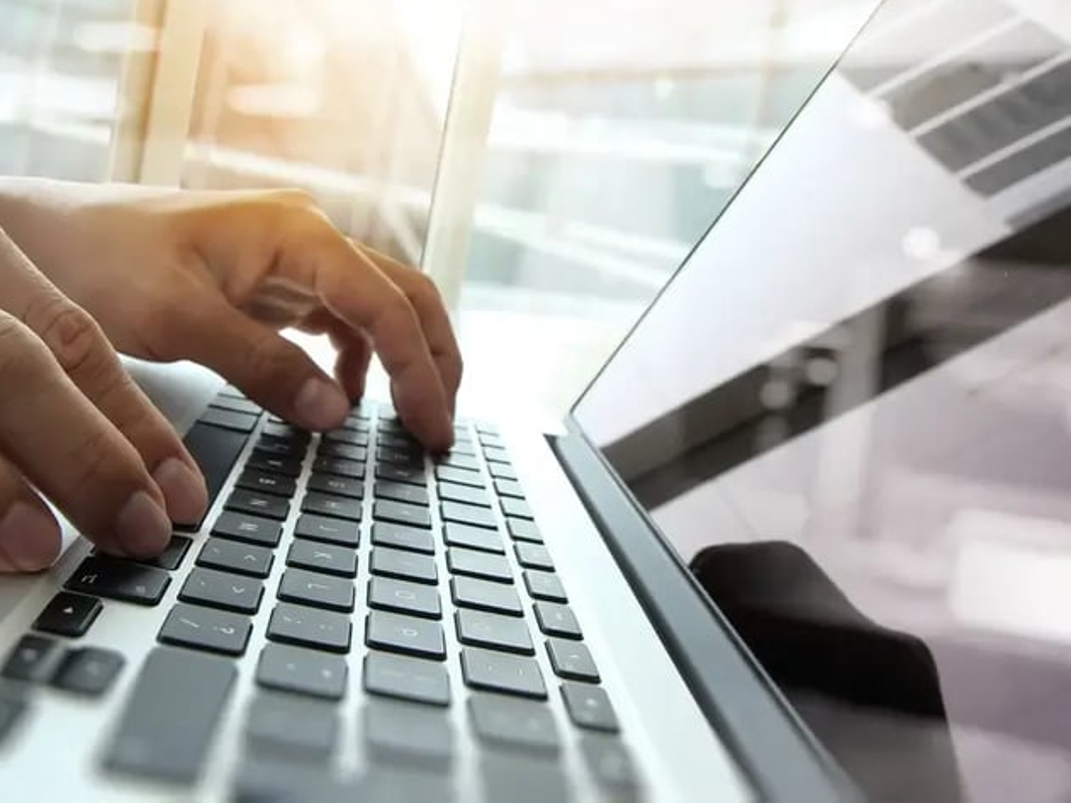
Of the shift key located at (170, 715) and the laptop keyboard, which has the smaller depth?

The shift key

